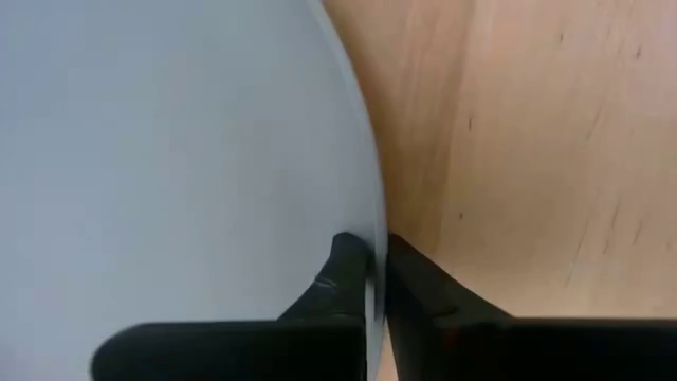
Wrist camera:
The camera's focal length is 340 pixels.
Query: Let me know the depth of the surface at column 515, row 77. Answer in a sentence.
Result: From the lens, the surface at column 515, row 77 is about 8.6 centimetres away.
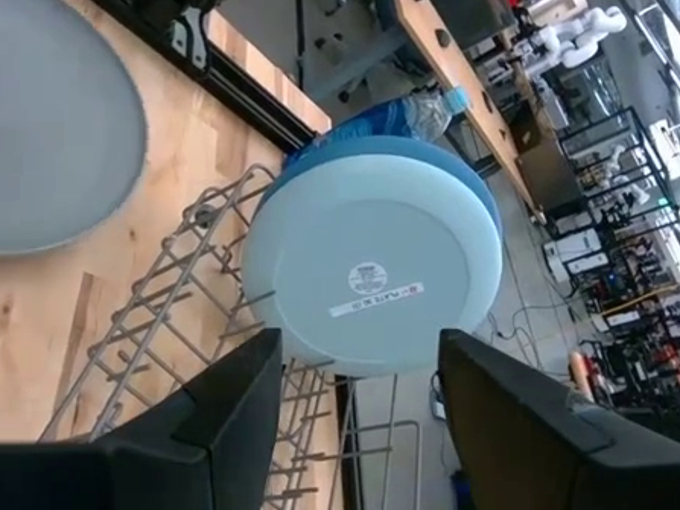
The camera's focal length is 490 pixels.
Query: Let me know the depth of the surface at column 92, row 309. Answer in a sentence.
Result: From the lens, the surface at column 92, row 309 is about 40.4 centimetres away.
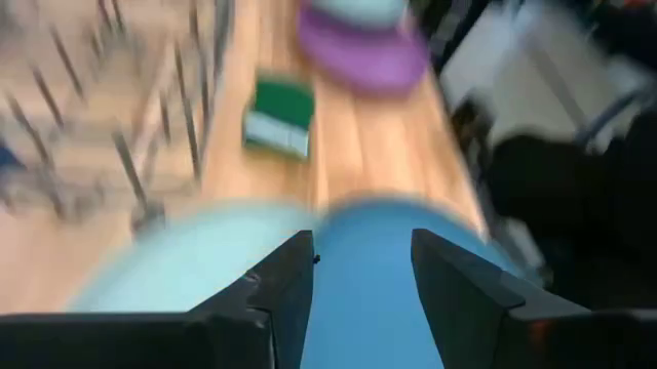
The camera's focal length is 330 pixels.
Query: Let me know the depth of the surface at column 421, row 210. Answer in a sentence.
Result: From the lens, the surface at column 421, row 210 is about 32.9 centimetres away.
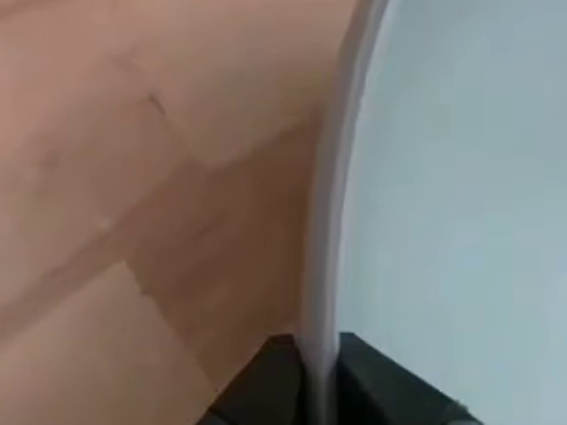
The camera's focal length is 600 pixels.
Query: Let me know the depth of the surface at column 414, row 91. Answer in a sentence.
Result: From the lens, the surface at column 414, row 91 is about 12.5 centimetres away.
